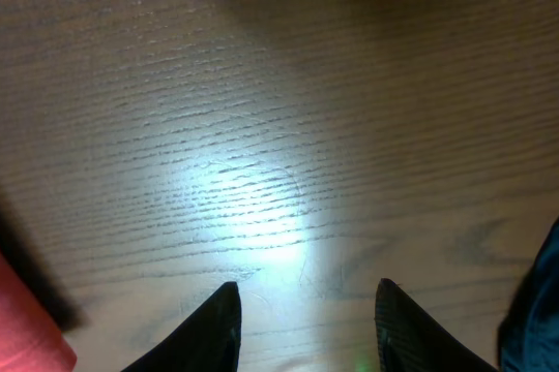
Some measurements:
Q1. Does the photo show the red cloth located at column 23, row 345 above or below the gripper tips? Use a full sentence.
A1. The red cloth located at column 23, row 345 appears below the gripper tips in the photo.

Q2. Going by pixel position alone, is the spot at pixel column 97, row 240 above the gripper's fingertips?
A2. Yes.

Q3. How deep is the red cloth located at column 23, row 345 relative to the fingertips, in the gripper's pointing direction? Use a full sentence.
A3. Depth-wise, along the approach, the red cloth located at column 23, row 345 lies in front of the fingers by 6.5 cm.

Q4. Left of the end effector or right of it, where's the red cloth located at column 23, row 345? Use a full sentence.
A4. To center on the red cloth located at column 23, row 345, the arm must translate left.

